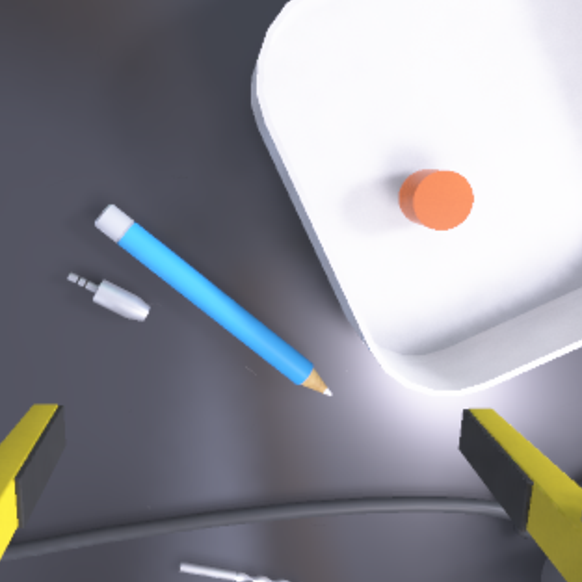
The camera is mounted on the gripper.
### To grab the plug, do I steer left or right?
Left, no doubt.

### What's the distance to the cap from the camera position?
That's 21.8 cm.

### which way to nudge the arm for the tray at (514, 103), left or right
My answer: right.

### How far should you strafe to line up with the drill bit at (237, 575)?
Probably 0.3 cm left.

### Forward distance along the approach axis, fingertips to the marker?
Estimated 10.9 cm.

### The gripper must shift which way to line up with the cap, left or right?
The answer is right.

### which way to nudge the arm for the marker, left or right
Looks like left.

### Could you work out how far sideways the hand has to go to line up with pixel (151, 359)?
4.1 cm left, approximately.

